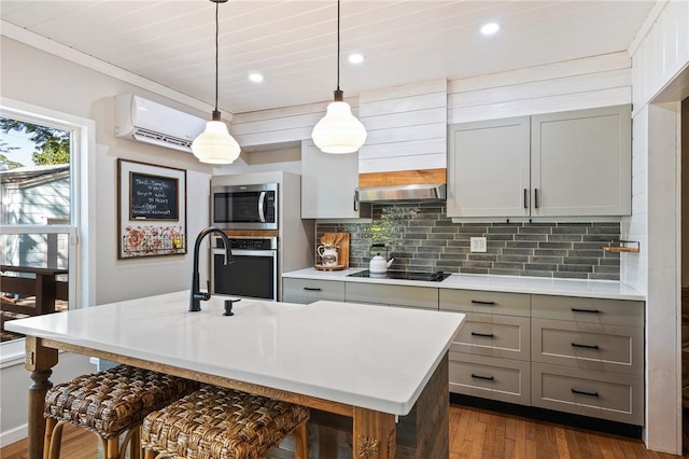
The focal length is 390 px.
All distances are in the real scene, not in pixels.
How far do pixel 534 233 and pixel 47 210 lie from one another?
3.52 meters

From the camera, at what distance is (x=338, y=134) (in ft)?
5.34

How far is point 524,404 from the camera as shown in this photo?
104 inches

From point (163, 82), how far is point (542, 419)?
12.5ft

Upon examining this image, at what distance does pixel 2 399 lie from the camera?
233 centimetres

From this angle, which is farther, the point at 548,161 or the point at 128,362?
the point at 548,161

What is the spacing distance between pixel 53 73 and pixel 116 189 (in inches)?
32.6

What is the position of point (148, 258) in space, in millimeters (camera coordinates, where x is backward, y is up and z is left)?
(-3148, -231, 1588)

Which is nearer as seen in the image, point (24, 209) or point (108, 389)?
point (108, 389)

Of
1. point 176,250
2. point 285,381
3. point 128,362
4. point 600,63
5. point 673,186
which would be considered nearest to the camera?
point 285,381

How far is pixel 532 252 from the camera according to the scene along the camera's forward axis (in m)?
3.10

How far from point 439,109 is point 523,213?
103 cm

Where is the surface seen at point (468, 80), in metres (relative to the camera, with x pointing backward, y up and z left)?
(-3.04, 1.16, -0.97)

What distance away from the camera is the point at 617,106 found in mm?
2604

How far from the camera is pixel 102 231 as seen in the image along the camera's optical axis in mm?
2820

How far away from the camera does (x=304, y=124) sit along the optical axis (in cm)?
366

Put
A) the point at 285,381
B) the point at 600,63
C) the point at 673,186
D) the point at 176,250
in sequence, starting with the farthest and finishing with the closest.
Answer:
the point at 176,250 → the point at 600,63 → the point at 673,186 → the point at 285,381

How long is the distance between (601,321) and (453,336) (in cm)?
153

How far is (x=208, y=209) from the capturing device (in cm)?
379

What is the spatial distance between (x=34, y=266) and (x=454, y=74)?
322 centimetres

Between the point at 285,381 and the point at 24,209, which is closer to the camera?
the point at 285,381

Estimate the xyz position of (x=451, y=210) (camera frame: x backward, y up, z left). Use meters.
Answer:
(-3.07, 0.15, -0.84)

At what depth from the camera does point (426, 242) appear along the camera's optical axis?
11.4 ft
